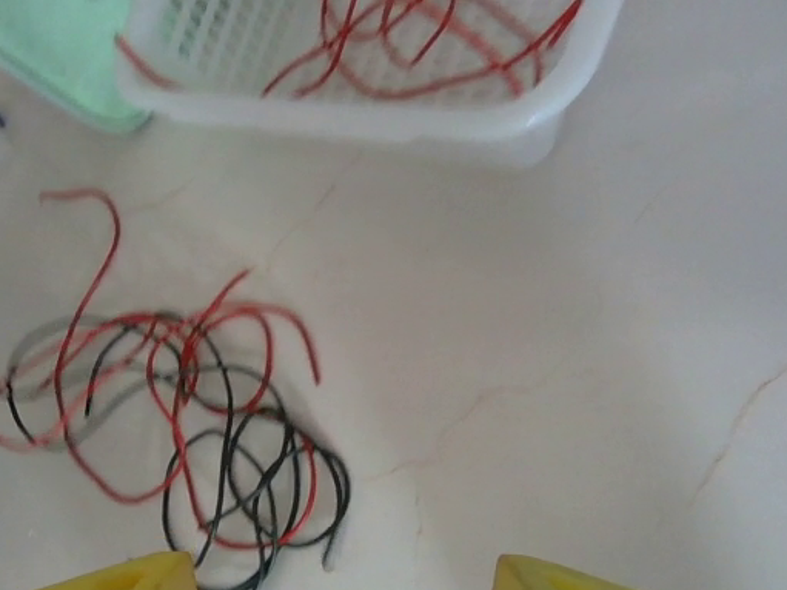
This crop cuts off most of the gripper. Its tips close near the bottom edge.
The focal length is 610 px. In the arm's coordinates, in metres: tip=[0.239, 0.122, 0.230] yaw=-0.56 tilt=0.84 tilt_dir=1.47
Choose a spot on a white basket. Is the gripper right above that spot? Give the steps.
White basket: at (221, 46)
Going straight down, the gripper lands at: (547, 547)
Error right in the picture ≈ -0.162 m
Error up in the picture ≈ 0.298 m
Picture right, in the arm's axes = (cos(yaw), sin(yaw)) = (cos(-0.56), sin(-0.56)) = (0.847, -0.531)
Picture up, in the arm's axes = (-sin(yaw), cos(yaw)) = (0.531, 0.847)
Move = error right × picture right + error up × picture up = -0.162 × (0.847, -0.531) + 0.298 × (0.531, 0.847) = (0.021, 0.338) m
Goal = tip + move = (0.239, 0.122) + (0.021, 0.338) = (0.260, 0.460) m
Length of the move = √(0.021² + 0.338²) = 0.339 m
Lined up (within 0.02 m)? 0.339 ≥ 0.02, so no
